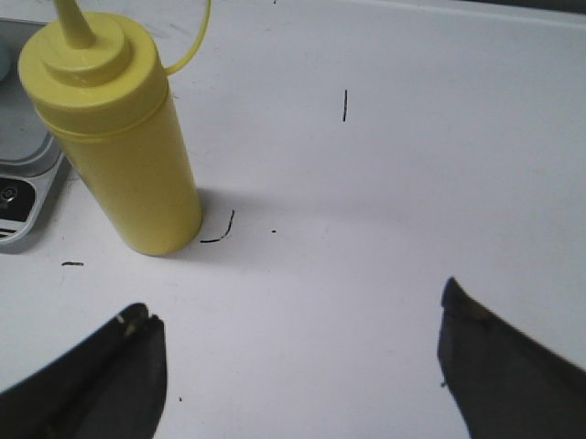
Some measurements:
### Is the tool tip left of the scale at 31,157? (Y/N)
N

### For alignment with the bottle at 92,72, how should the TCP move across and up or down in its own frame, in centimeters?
8.8 left; 5.7 up

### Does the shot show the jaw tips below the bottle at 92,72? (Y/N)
Y

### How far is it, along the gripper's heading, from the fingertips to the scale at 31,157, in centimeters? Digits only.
22.3

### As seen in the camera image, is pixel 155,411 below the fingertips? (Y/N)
Y

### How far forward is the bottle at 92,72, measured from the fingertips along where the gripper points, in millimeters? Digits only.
104

